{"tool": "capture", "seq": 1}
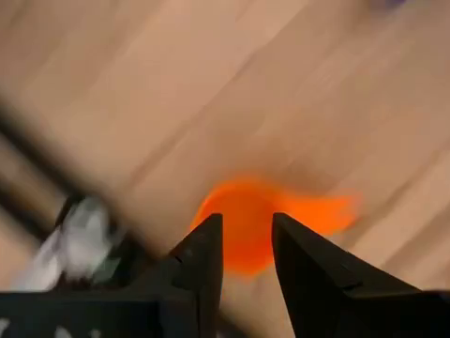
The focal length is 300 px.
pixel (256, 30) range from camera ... 28cm
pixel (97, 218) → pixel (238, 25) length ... 22cm
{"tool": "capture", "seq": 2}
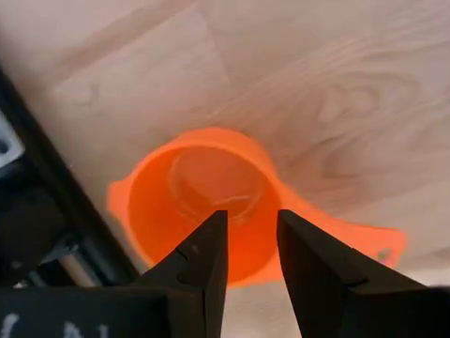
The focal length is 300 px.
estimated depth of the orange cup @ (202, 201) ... 19cm
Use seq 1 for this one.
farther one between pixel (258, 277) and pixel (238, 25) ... Pixel (258, 277)
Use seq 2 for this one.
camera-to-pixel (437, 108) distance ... 16cm
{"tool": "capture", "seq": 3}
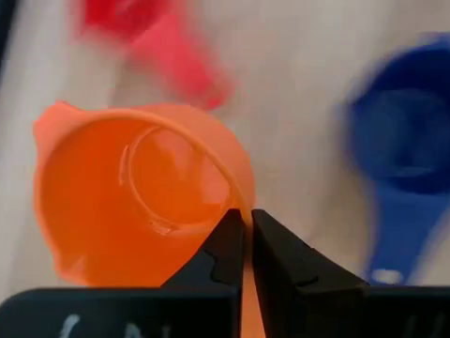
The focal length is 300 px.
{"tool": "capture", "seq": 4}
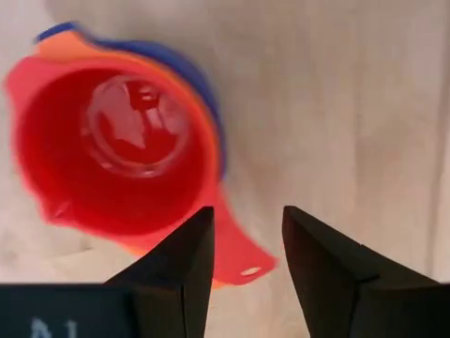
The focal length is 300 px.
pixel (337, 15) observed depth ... 14cm
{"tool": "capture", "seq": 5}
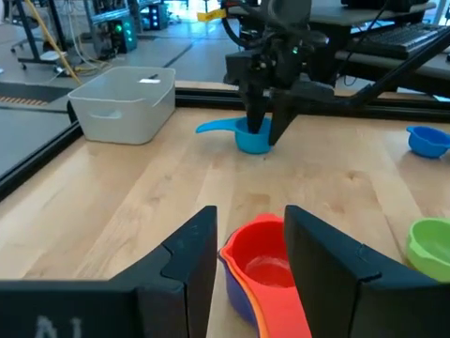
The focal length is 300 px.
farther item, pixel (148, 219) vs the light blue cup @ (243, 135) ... The light blue cup @ (243, 135)
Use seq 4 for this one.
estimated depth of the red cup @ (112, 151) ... 16cm
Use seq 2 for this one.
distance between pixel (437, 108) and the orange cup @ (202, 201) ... 14cm
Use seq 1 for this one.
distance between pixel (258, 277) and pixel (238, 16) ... 26cm
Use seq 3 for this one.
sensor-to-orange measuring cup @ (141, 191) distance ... 14cm
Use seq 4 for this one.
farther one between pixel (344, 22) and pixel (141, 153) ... Pixel (141, 153)
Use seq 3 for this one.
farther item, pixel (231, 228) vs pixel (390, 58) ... Pixel (390, 58)
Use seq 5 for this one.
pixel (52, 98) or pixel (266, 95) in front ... Pixel (266, 95)
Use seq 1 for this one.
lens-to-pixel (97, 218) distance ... 28cm
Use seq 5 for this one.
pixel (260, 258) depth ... 29cm
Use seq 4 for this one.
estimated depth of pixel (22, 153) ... 11cm
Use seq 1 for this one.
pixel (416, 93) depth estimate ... 28cm
